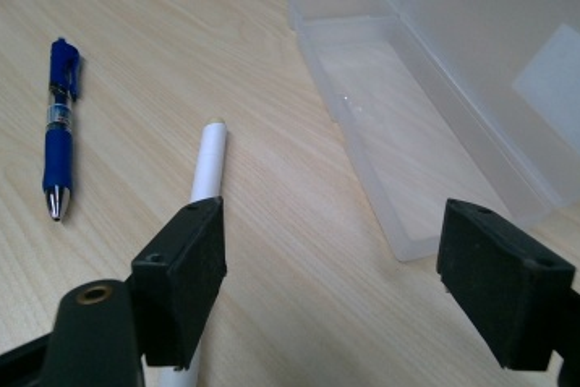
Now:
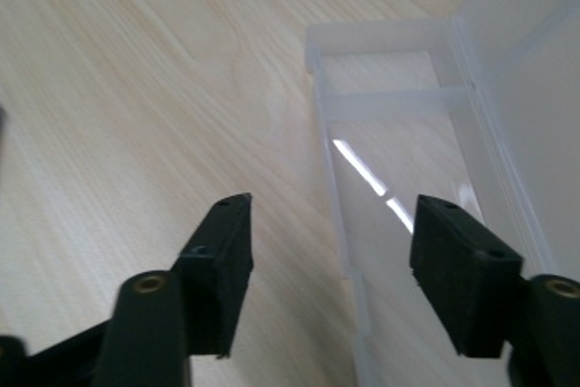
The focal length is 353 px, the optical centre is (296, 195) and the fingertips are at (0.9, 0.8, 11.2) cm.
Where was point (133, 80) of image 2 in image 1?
[172, 39]
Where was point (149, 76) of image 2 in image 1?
[183, 37]
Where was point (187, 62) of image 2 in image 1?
[207, 29]
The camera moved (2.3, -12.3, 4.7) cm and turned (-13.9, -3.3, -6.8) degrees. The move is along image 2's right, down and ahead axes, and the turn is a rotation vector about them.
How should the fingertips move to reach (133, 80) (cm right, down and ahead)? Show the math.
Match in image 1: (172, 39)
Lens distortion: small
With the camera's turn undone = (172, 39) rotated by (13.9, 3.3, 6.8) degrees = (204, -89)
Parallax in y = -89 - 80 = -169 px
Pixels from centre = -89 - 195 = -284 px
Depth = (focal length * move down - pixels from centre * move ahead) / parallax = (353 * (-12.3) - (-284) * 4.7) / (-169) = (-4341.9 - (-1334.8)) / (-169) = -3007.1 / (-169) = 17.8 cm
Right of the camera = (x - centre x) * depth / focal length = (133 - 296) * 17.8 / 353 = -8.2 cm
Down from the camera = (y - centre y) * depth / focal length = (80 - 195) * 17.8 / 353 = -5.8 cm
From the fingertips = (right, down, depth) - fingertips = (-8.2, -5.8, 17.8) - (0.9, 0.8, 11.2) = (-9.1, -6.6, 6.6) cm
Between the fingers? no
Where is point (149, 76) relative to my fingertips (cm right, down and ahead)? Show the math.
Match in image 1: (183, 37)
Lens distortion: small
With the camera's turn undone = (183, 37) rotated by (13.9, 3.3, 6.8) degrees = (217, -91)
Parallax in y = -91 - 76 = -167 px
Pixels from centre = -91 - 195 = -286 px
Depth = (focal length * move down - pixels from centre * move ahead) / parallax = (353 * (-12.3) - (-286) * 4.7) / (-167) = (-4341.9 - (-1344.2)) / (-167) = -2997.7 / (-167) = 18.0 cm
Right of the camera = (x - centre x) * depth / focal length = (149 - 296) * 18.0 / 353 = -7.5 cm
Down from the camera = (y - centre y) * depth / focal length = (76 - 195) * 18.0 / 353 = -6.1 cm
From the fingertips = (right, down, depth) - fingertips = (-7.5, -6.1, 18.0) - (0.9, 0.8, 11.2) = (-8.4, -6.9, 6.8) cm
Between the fingers? no
